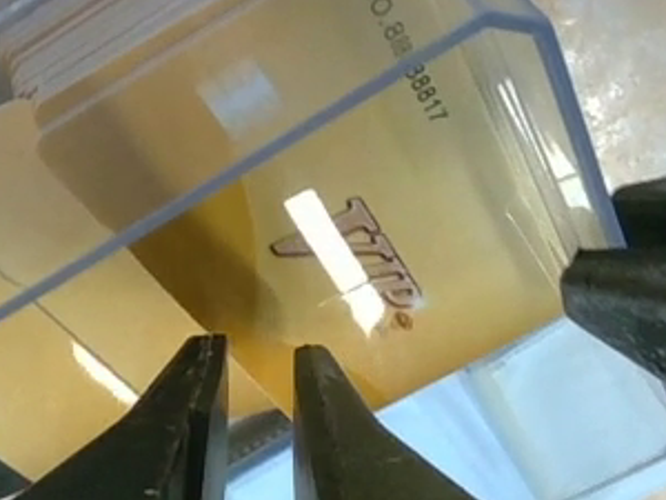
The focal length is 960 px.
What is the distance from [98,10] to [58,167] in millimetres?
23

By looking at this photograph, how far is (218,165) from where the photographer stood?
12.6cm

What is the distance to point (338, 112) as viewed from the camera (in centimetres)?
12.2

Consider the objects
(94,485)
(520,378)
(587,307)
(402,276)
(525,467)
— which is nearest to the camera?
(94,485)

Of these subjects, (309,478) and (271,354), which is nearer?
(309,478)

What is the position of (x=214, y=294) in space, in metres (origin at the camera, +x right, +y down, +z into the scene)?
(-0.018, 0.007, 0.146)

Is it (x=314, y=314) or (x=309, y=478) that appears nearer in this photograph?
(x=309, y=478)

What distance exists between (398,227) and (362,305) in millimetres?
16

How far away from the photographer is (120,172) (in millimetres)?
126

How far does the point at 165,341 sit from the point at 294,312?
1.19 inches

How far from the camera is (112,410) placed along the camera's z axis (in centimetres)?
18.8

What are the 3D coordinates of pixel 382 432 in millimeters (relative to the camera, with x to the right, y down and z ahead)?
(5, 20, 104)

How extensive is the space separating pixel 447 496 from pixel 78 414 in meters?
0.117

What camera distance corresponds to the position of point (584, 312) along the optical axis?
0.400ft

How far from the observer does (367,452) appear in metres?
0.098

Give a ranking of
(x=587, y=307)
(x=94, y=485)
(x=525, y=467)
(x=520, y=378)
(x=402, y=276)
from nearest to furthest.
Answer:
1. (x=94, y=485)
2. (x=587, y=307)
3. (x=402, y=276)
4. (x=520, y=378)
5. (x=525, y=467)

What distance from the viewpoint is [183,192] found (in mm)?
128

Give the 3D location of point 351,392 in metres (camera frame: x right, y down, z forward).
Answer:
(0.002, 0.017, 0.119)

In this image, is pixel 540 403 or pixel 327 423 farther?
pixel 540 403

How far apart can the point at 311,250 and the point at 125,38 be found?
0.139 feet

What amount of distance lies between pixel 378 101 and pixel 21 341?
82 mm

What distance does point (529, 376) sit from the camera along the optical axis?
23.5 cm

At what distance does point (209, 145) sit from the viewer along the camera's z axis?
0.125m
